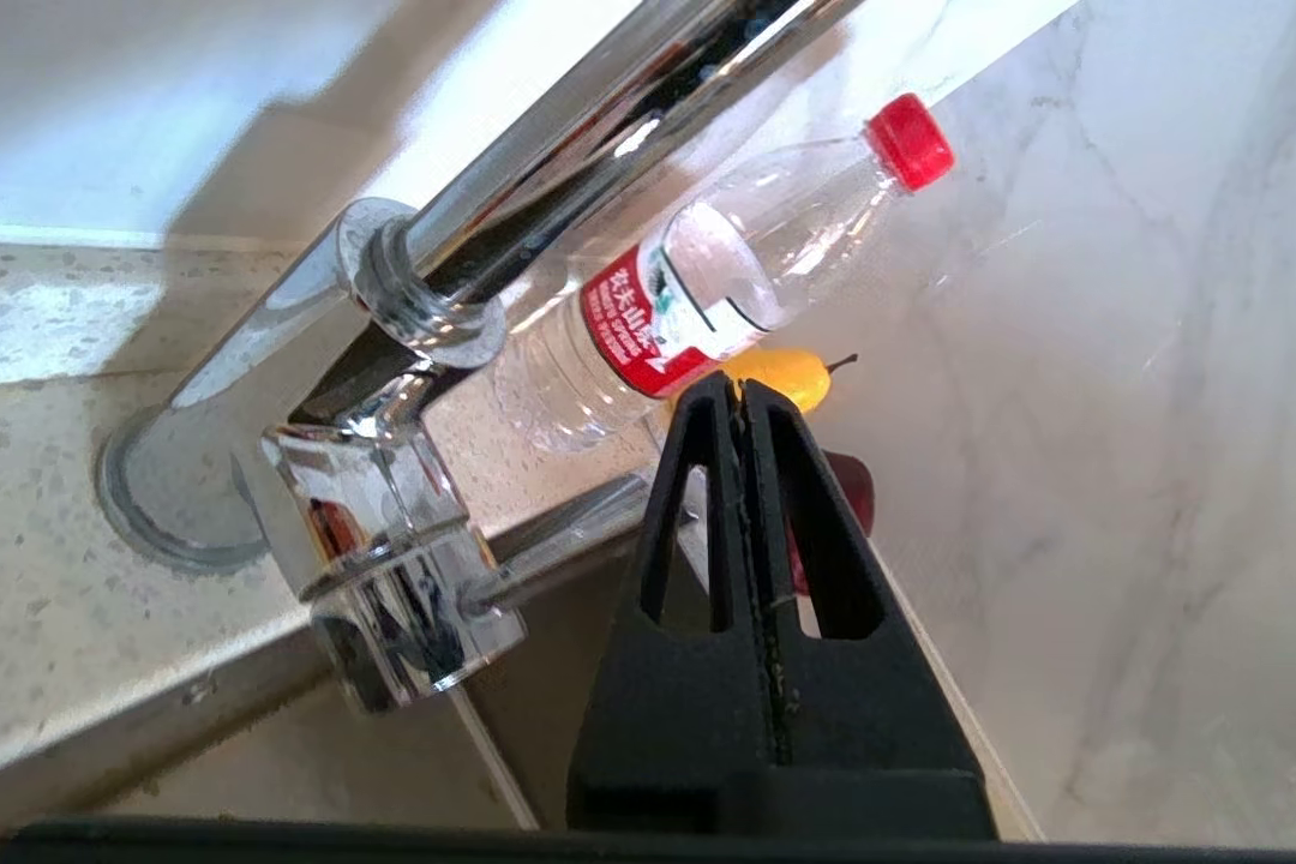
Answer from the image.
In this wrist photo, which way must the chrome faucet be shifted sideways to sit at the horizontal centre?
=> right
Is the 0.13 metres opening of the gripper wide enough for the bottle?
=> Yes
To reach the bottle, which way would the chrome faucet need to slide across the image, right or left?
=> right
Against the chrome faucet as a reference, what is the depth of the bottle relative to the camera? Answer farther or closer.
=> farther
